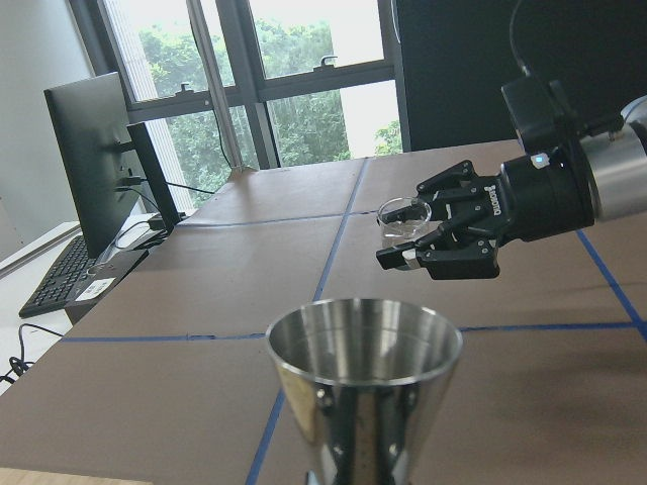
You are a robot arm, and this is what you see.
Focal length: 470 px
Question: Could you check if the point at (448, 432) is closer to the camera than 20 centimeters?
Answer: no

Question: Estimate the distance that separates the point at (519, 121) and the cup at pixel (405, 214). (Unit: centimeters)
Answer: 12.5 centimeters

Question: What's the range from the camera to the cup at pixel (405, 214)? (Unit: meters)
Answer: 0.432 meters

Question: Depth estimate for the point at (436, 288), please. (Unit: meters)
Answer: 0.667 meters

